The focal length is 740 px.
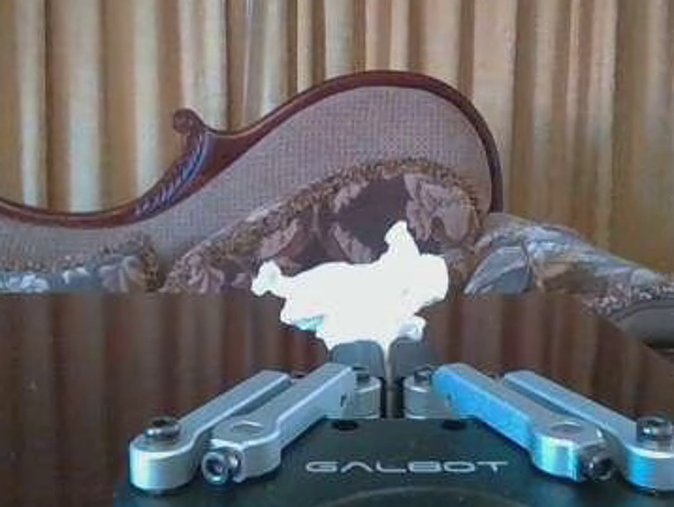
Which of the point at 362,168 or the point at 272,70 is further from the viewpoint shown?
the point at 272,70

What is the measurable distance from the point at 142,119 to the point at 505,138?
1185 mm

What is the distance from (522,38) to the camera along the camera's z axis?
2.36m

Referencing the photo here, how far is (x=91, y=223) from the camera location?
6.007ft

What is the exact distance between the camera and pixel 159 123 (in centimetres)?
231.9

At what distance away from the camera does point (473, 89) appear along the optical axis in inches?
94.42

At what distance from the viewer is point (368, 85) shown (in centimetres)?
183.2

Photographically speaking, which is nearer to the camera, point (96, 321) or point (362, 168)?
point (96, 321)

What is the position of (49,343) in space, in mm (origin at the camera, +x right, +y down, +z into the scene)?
(-214, 67, 559)

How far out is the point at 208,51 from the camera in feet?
7.37

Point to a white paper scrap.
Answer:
(351, 287)

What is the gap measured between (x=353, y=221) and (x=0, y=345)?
3.625 ft

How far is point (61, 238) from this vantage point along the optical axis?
70.32 inches

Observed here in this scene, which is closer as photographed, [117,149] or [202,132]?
[202,132]

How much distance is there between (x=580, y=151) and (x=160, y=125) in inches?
55.31

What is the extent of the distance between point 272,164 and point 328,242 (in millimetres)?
316

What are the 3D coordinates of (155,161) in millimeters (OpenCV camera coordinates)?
(-581, -298, 2349)

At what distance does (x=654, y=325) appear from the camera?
1.07m
